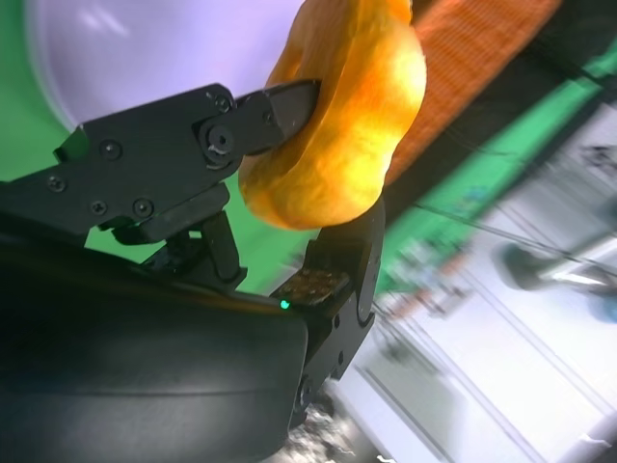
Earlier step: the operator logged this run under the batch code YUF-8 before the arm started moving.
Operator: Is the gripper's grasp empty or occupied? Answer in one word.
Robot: Occupied
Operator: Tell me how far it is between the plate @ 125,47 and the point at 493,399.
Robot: 2.01 m
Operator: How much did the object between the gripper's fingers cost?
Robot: I can't tell its price from the photo.
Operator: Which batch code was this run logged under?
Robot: The run was logged under batch code YUF-8.
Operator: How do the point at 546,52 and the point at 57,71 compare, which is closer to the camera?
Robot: The point at 57,71
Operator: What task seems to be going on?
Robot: Picking and placing an object
